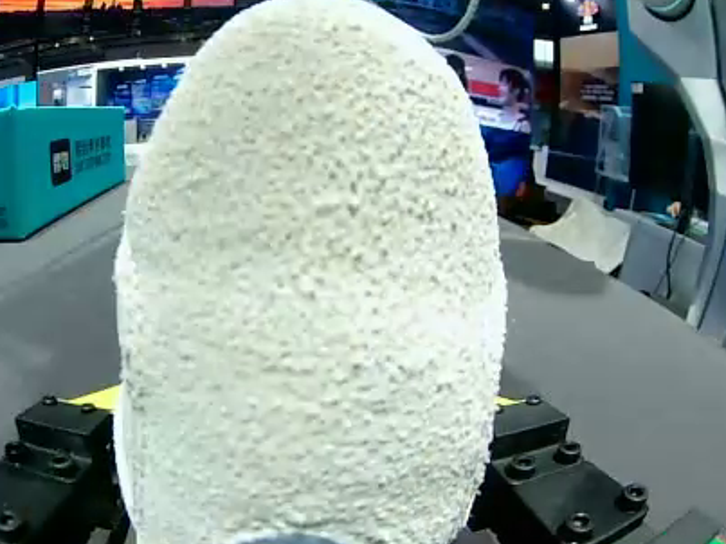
Q: For the point at (550, 47) and the point at (53, 267), which is farther from the camera?
A: point at (550, 47)
Q: For the point at (6, 424) and the point at (146, 72), which is farther from the camera?
A: point at (146, 72)
Q: Compute the depth of the point at (58, 49) in camera coordinates. [centimetres] Digits only.
A: 338
Q: Checking: how far is the point at (146, 72) from the point at (6, 424) (centimetres)? Digits only.
A: 567
Q: what depth is the point at (204, 4) at
[centimetres] Digits only.
A: 407
